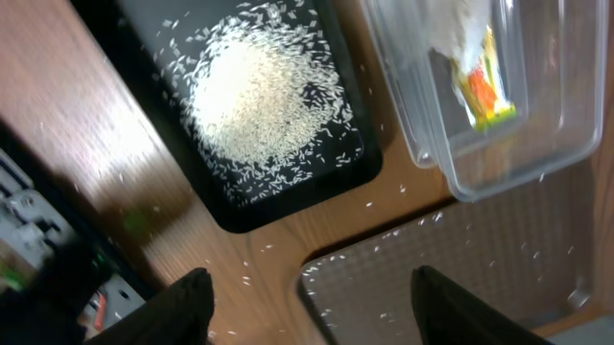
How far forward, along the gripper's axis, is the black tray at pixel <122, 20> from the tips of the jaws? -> Roughly 236 mm.
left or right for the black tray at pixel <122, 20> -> Left.
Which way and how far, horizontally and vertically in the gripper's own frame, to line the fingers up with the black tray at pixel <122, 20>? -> 167 mm to the left and 73 mm up.
